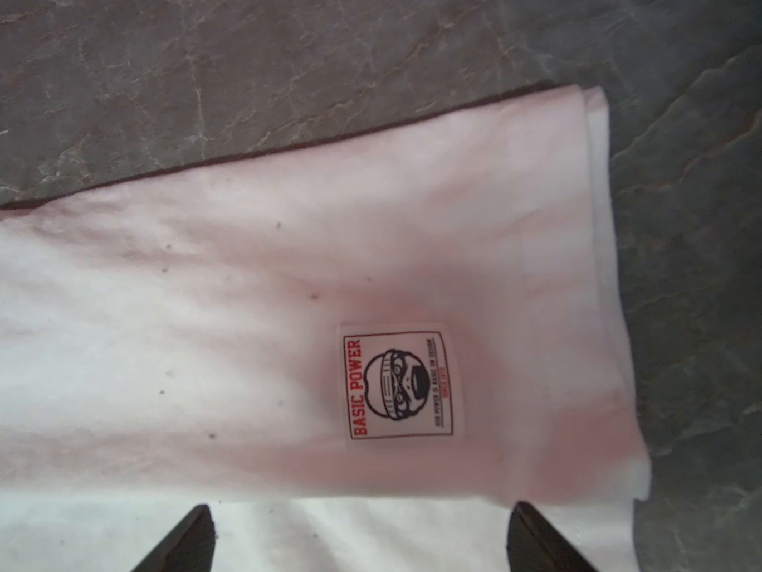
1. If something struck the white cloth seen at (86, 372) on its right as seen in the photo, would the white cloth seen at (86, 372) move toward the middle or the edge of the frame?
The edge
2. Suppose another picture is butted against this photo's right edge. Is the white cloth seen at (86, 372) nearer that shared border than the opposite edge?
No
